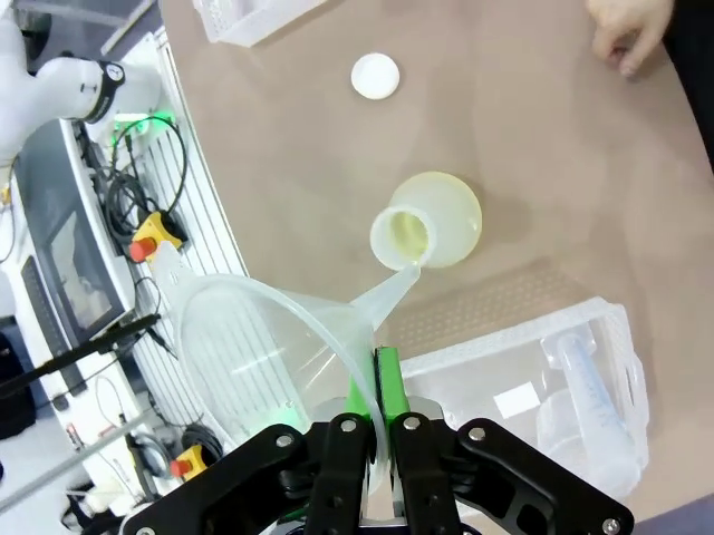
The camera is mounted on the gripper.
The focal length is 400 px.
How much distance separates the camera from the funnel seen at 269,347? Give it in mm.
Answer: 158 mm
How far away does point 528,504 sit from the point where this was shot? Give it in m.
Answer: 0.079 m
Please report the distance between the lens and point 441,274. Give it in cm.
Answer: 45.2 cm
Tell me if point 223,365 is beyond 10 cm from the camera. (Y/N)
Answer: Y
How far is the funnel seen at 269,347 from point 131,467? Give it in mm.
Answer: 1110 mm
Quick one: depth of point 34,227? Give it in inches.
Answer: 34.0 in
